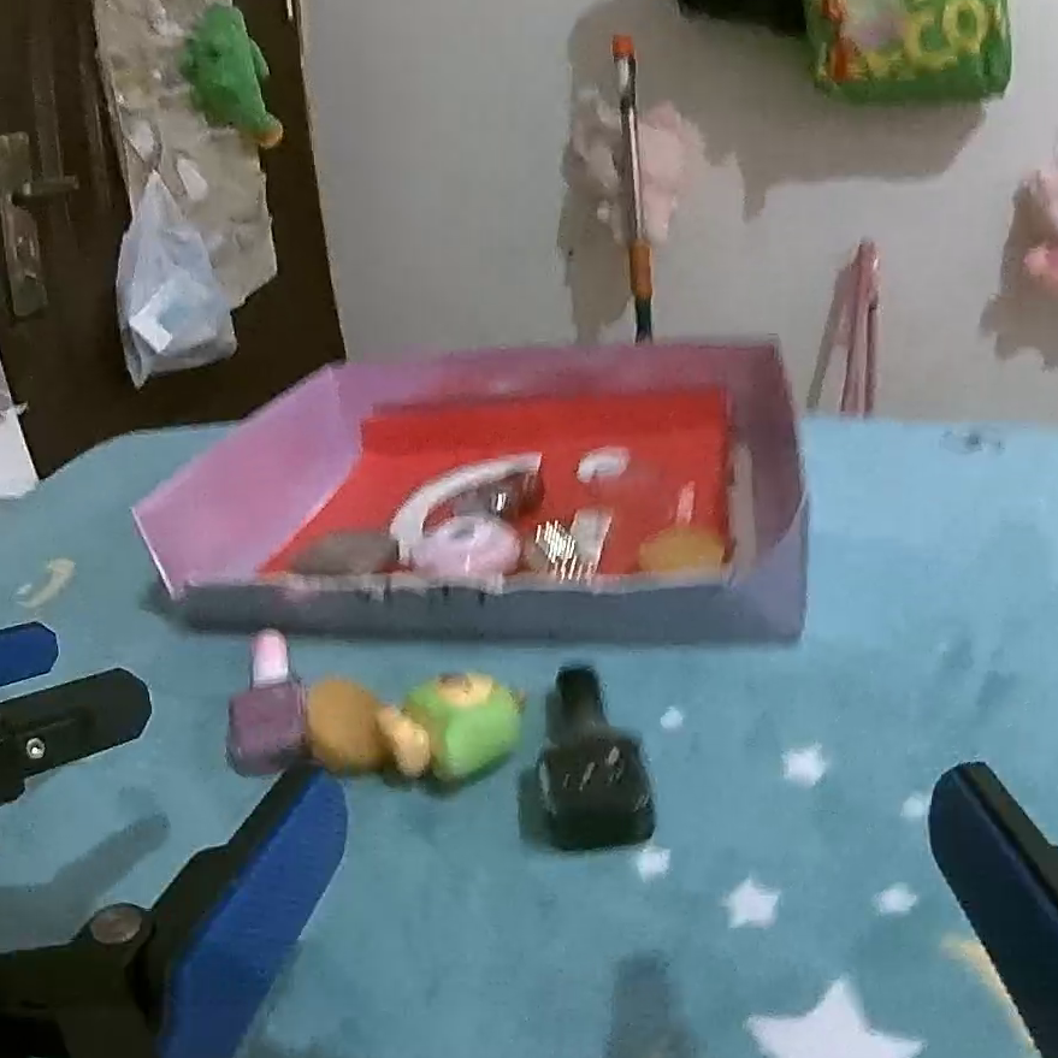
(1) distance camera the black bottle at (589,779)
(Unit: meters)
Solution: 0.222 m
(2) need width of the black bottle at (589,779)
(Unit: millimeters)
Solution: 34 mm
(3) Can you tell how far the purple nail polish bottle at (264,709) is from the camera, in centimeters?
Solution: 25.8 cm
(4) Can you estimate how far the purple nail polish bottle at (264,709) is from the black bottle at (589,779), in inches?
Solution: 5.3 in
